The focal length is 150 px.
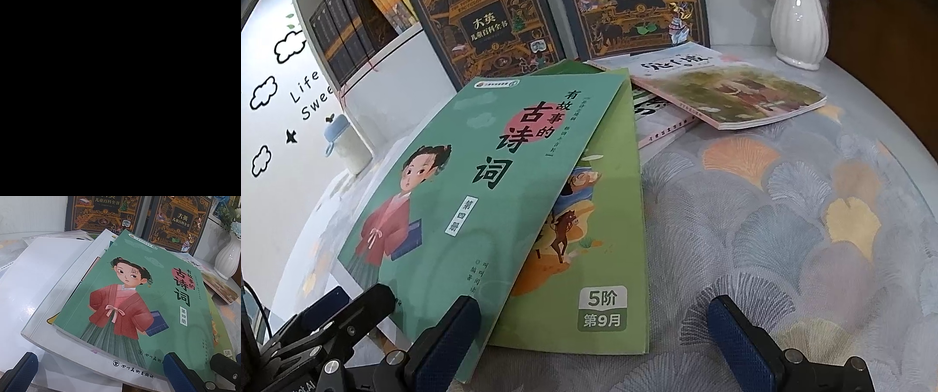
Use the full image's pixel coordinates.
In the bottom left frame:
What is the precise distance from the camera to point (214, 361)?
12.3 cm

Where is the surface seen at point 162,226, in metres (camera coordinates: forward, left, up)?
(0.400, -0.131, 0.202)

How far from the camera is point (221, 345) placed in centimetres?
15.8

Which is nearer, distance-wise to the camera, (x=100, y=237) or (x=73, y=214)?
(x=100, y=237)

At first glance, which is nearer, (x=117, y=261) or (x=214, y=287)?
(x=117, y=261)

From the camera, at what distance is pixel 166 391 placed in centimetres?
10.0

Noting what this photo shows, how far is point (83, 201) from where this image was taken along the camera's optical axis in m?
0.328

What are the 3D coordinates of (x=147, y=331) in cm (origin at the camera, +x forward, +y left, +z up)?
(12.9, -2.5, -3.3)

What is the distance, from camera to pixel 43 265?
181 mm

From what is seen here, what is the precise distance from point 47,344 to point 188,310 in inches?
6.27

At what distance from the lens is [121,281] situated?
16.0cm

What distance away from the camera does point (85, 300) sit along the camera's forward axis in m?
0.124

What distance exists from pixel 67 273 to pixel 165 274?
131 mm

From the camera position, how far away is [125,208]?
1.190ft

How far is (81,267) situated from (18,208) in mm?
361

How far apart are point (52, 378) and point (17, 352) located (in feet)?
0.130

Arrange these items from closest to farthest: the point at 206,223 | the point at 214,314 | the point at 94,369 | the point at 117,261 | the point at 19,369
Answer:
the point at 19,369 < the point at 94,369 < the point at 117,261 < the point at 214,314 < the point at 206,223
